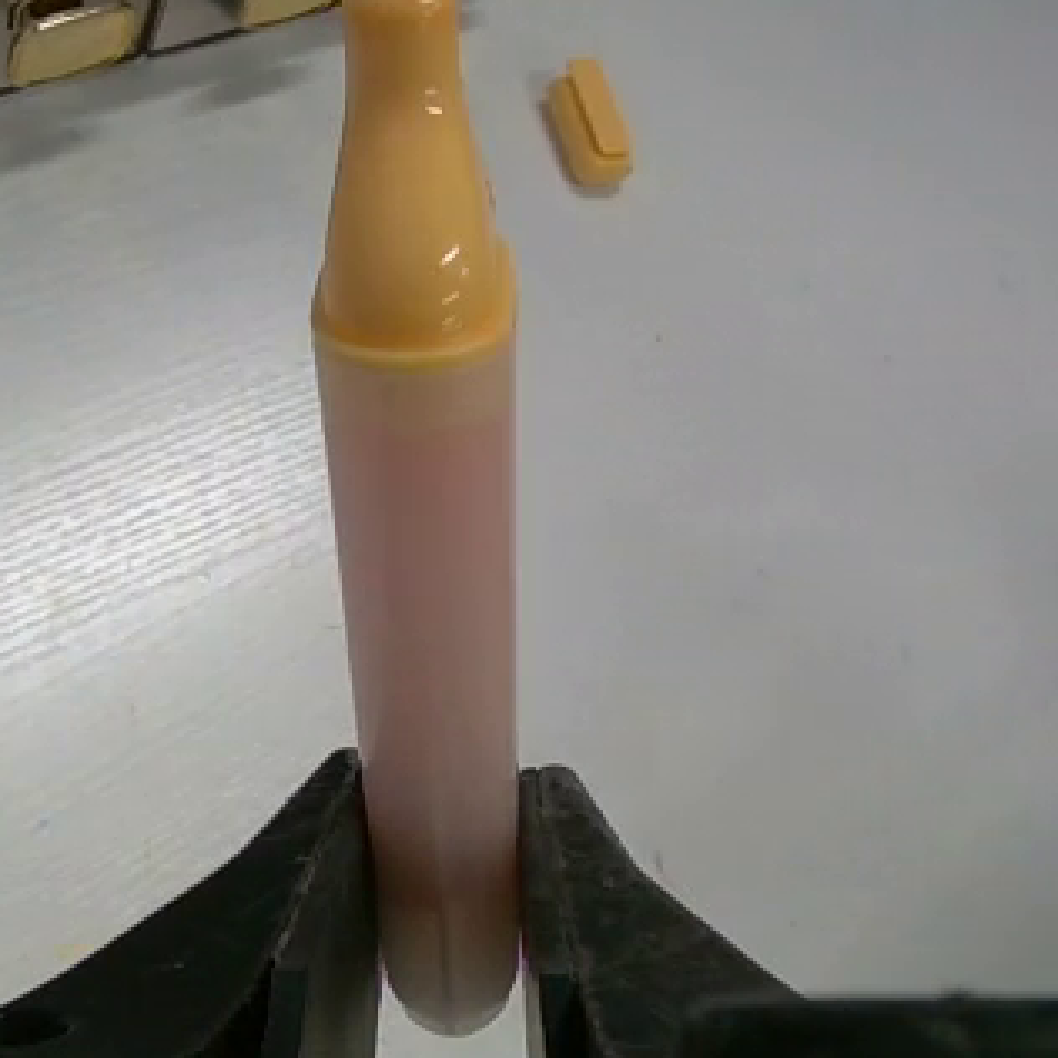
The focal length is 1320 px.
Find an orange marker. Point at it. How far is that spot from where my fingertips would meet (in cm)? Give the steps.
Where the fingertips would meet: pixel (454, 784), depth ≈ 14.9 cm
Orange marker: pixel (416, 303), depth ≈ 8.0 cm
Forward = object depth - fingertip depth = 8.0 - 14.9 = -6.9 cm
Right of the fingertips ≈ 0.0 cm
Down from the fingertips ≈ -3.7 cm
Total distance = √(forward² + right² + down²) = √((-6.9)² + 0.0² + (-3.7)²) = 7.8 cm
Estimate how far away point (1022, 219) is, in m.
0.588
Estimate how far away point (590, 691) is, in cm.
41.0
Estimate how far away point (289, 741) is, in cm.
36.1
